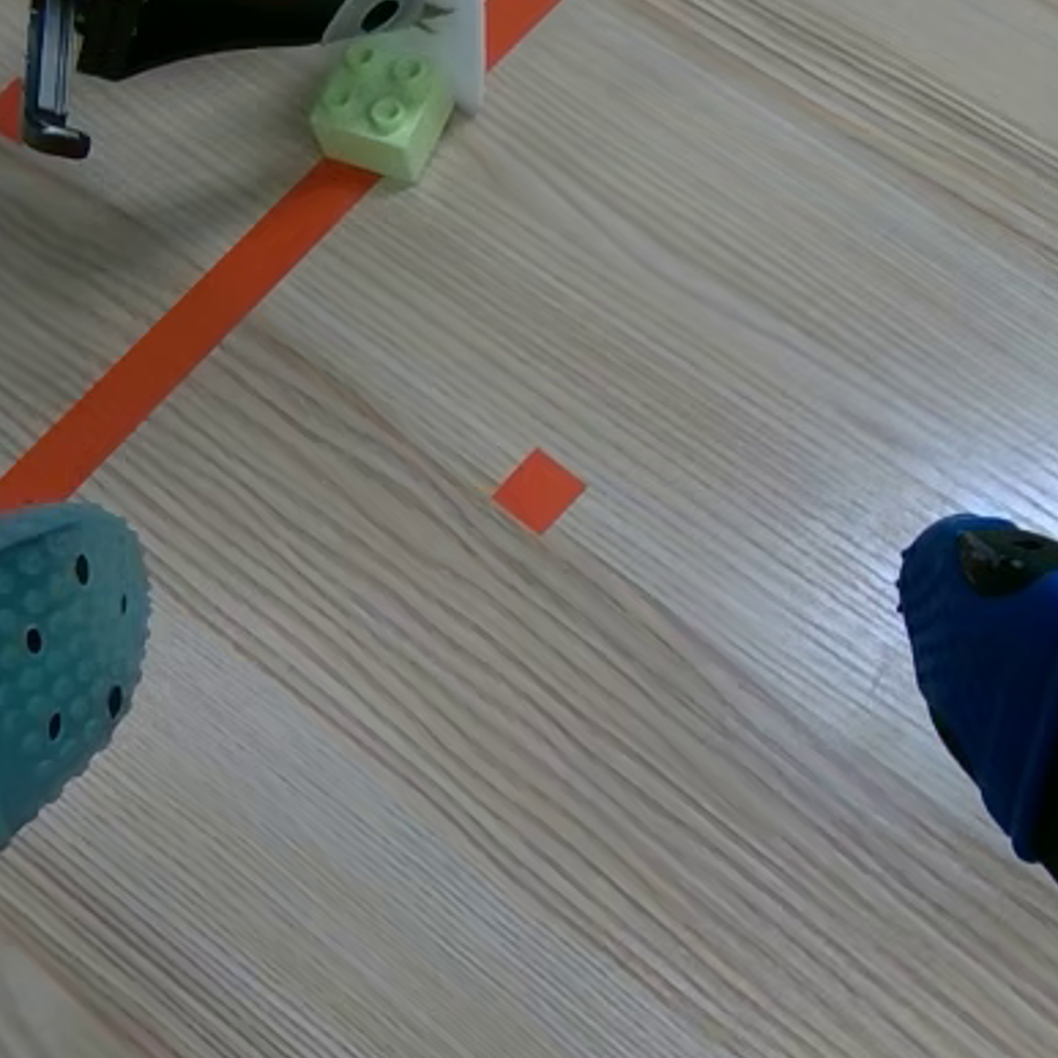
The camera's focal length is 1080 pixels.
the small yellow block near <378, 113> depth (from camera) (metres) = 0.321
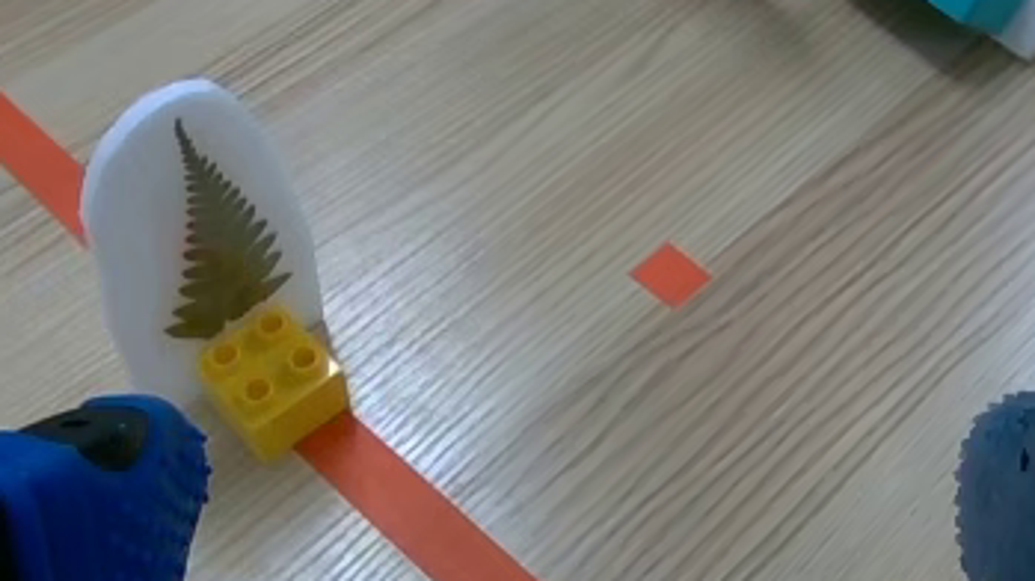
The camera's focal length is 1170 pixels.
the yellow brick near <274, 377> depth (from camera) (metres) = 0.331
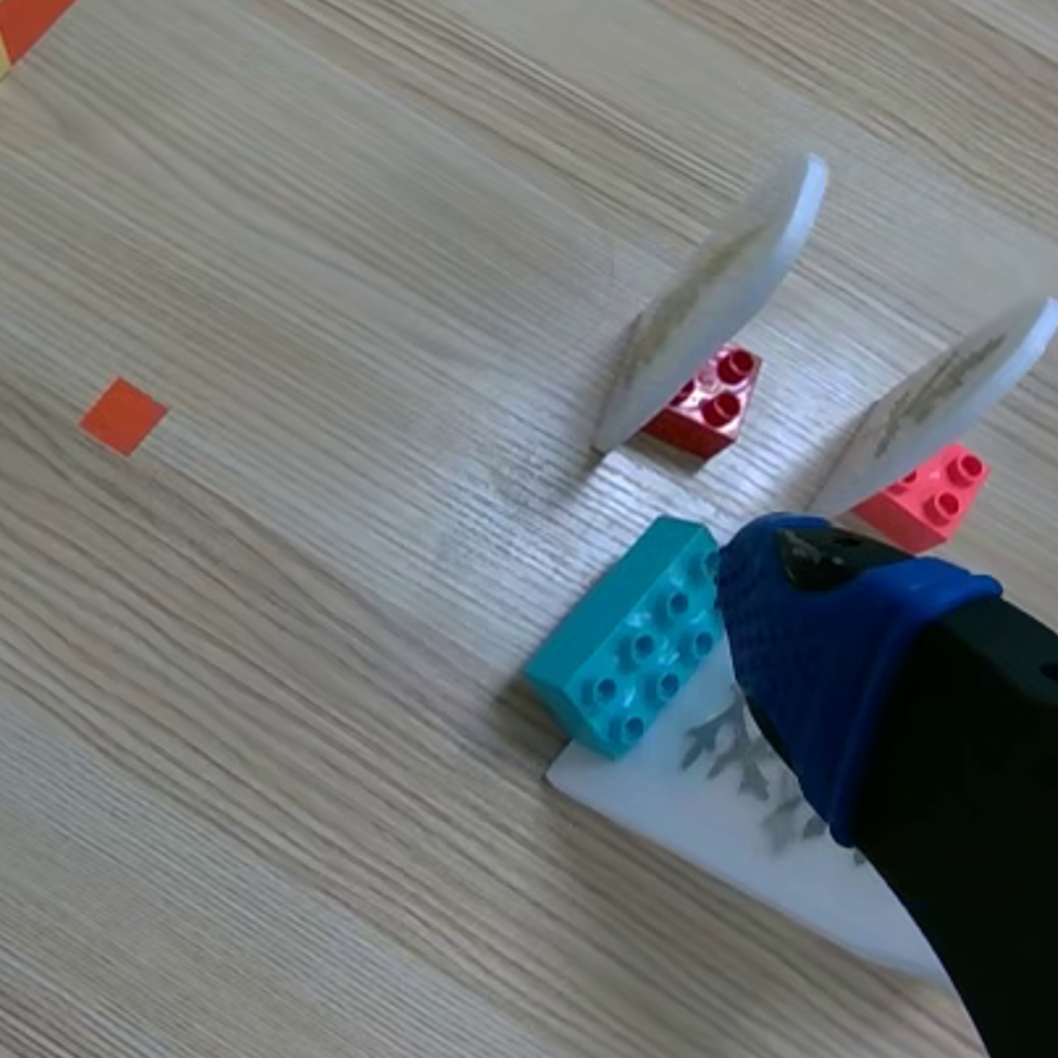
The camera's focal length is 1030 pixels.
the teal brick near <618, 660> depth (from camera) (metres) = 0.283
